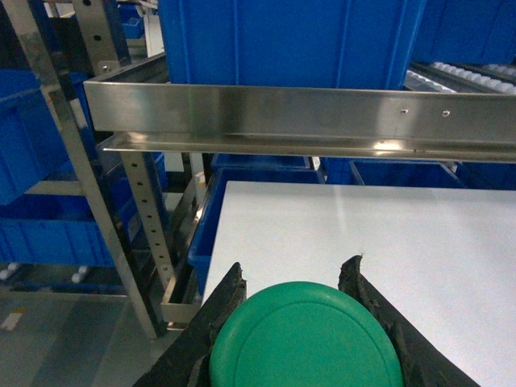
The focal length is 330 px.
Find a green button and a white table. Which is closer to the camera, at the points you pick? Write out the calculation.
Green button: pixel (305, 339), depth ≈ 6.7 cm
White table: pixel (379, 234), depth ≈ 46.8 cm
Compare the depths: 6.7 < 46.8
Closer: green button
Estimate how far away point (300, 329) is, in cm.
6.8
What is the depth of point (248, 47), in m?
0.404
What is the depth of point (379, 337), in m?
0.068
